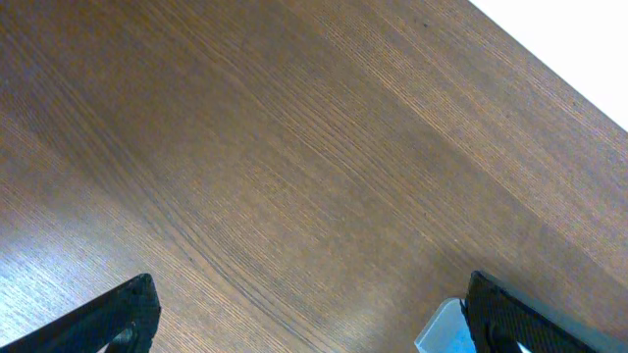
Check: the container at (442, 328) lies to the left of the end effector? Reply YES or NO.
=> NO.
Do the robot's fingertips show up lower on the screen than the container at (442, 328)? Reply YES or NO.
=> NO.
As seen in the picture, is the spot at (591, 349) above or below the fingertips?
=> Below.
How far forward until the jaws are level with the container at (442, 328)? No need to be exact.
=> 16 centimetres.
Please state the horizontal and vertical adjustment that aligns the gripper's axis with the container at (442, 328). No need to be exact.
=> Right: 13 centimetres and down: 22 centimetres.
